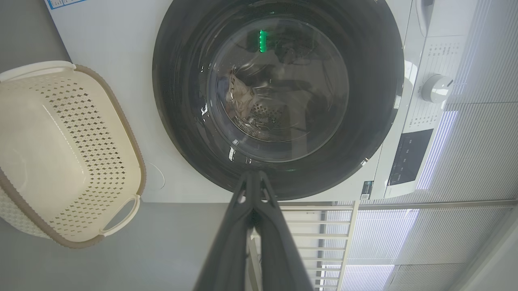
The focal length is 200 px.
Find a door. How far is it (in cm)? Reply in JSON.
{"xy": [182, 121], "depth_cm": 42.3}
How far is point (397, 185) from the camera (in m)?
0.515
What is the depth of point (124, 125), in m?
0.428
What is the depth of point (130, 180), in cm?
46.4
